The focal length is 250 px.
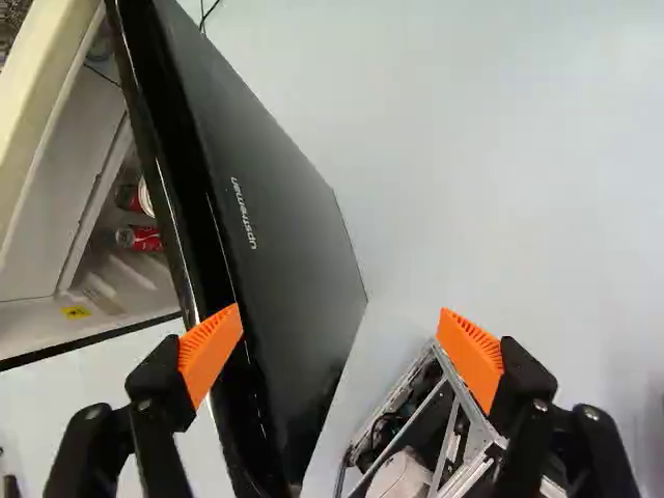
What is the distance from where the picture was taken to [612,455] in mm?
83

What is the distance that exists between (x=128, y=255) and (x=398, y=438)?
80.3cm

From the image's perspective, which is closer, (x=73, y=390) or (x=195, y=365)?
(x=195, y=365)

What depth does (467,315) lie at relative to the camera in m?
0.870

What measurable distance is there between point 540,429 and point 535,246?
95.7cm

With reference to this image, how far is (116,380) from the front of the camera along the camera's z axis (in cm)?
114.2

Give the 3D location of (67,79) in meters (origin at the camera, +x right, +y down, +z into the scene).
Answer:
(-0.249, -0.164, 0.214)

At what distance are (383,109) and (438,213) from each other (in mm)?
444

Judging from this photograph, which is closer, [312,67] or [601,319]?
[601,319]

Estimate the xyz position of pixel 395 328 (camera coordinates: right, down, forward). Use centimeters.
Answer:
(19.8, 25.4, 91.3)

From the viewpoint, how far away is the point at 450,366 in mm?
646

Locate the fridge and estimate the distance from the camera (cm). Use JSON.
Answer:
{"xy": [62, 206], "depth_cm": 32.6}

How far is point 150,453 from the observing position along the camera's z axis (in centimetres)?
8.5

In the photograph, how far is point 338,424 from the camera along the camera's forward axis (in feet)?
3.101

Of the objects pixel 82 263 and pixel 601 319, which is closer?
pixel 82 263

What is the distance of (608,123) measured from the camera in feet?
2.646

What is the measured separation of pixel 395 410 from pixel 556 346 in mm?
586

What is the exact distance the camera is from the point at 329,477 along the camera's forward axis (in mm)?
947
